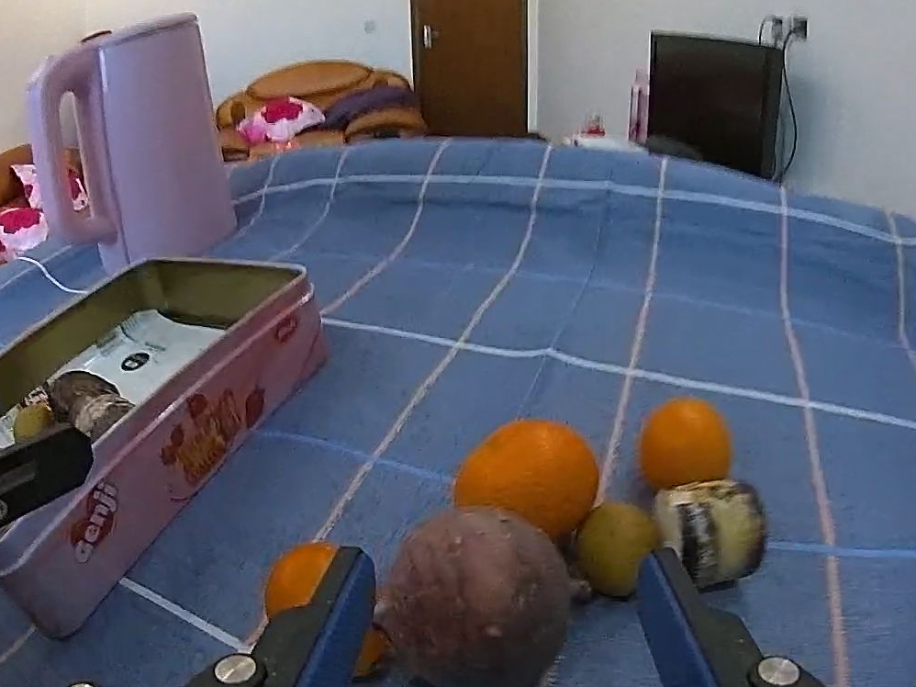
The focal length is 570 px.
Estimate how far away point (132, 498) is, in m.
0.172
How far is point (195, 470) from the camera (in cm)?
20.3
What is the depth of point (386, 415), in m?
0.241
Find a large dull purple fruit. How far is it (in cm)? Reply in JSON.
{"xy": [478, 612], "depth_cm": 12.1}
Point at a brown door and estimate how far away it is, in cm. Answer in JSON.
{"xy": [466, 19], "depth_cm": 345.5}
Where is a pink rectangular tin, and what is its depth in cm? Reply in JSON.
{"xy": [203, 442], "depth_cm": 20.4}
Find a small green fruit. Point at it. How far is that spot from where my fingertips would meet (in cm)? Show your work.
Where the fingertips would meet: at (506, 567), depth ~ 12.9 cm
Small green fruit: at (616, 534), depth ~ 16.3 cm
Forward = object depth - fingertip depth = 16.3 - 12.9 = 3.4 cm
Right of the fingertips ~ 3.3 cm
Down from the fingertips ~ 0.0 cm
Total distance = sqrt(forward**2 + right**2 + down**2) = sqrt(3.4**2 + 3.3**2 + 0.0**2) = 4.7 cm
